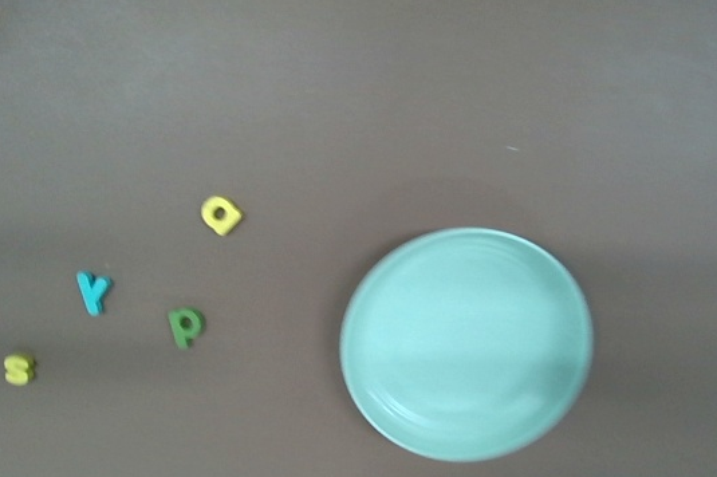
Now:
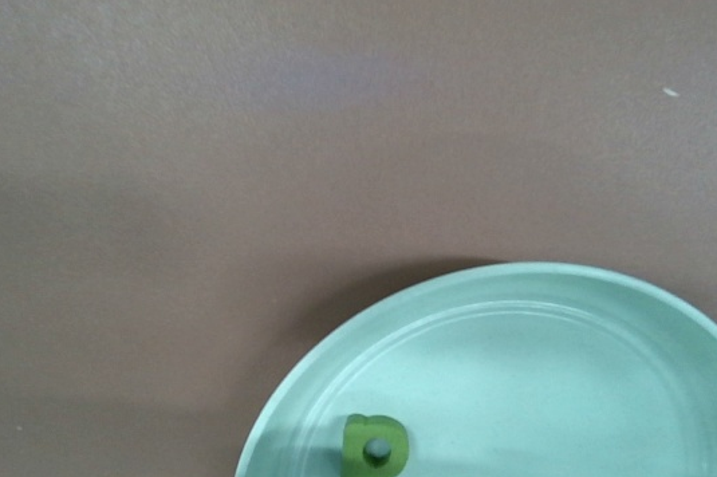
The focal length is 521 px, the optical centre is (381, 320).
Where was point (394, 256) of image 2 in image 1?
[401, 232]
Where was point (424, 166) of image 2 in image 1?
[409, 192]
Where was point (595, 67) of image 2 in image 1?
[478, 140]
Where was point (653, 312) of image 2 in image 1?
[515, 243]
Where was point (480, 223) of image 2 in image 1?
[437, 213]
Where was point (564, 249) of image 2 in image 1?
[477, 220]
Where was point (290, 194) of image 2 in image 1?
[353, 211]
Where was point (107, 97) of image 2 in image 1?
[275, 180]
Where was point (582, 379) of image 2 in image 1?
[493, 278]
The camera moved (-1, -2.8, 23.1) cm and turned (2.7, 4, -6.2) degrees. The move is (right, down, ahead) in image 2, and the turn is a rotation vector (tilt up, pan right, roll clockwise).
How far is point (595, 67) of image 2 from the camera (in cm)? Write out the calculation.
Same point in image 1: (478, 140)
Lens distortion: small
Corrected for the turn = (478, 140) rotated by (-2.7, -4, 6.2) degrees = (457, 178)
Disparity in x = 457 − 595 = -138 px
Pixels from centre = 457 − 381 = 76 px
Depth = (focal length × move right − pixels from centre × move ahead) ÷ disparity = (521 × (-1) − 76 × 23.1) ÷ (-138) = (-521 − 1755.6) ÷ (-138) = -2276.6 ÷ (-138) = 16.5 cm
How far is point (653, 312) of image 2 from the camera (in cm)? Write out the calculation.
Same point in image 1: (515, 243)
Lens distortion: small
Corrected for the turn = (515, 243) rotated by (-2.7, -4, 6.2) degrees = (482, 282)
Disparity in x = 482 − 653 = -171 px
Pixels from centre = 482 − 381 = 101 px
Depth = (focal length × move right − pixels from centre × move ahead) ÷ disparity = (521 × (-1) − 101 × 23.1) ÷ (-171) = (-521 − 2333.1) ÷ (-171) = -2854.1 ÷ (-171) = 16.7 cm
